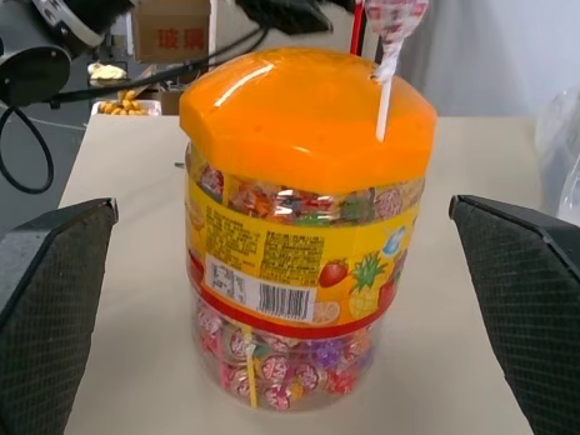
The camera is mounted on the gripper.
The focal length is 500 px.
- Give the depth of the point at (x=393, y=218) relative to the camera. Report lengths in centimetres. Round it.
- Roughly 24 cm.
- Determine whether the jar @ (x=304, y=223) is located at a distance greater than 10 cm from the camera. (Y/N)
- Y.
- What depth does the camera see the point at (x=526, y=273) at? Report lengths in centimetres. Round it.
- 8 cm or so.
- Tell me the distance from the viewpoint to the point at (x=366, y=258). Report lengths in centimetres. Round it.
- Its depth is about 24 cm.
